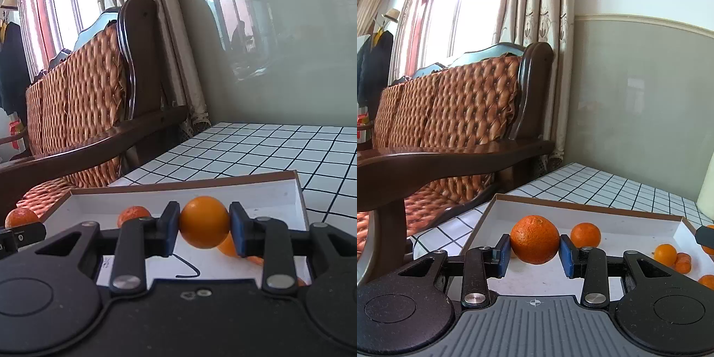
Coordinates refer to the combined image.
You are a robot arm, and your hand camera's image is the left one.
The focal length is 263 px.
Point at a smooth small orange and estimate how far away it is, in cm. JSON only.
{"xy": [204, 222], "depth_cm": 12.3}
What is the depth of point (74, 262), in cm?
6.0
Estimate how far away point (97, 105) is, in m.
0.737
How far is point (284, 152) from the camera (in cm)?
44.0
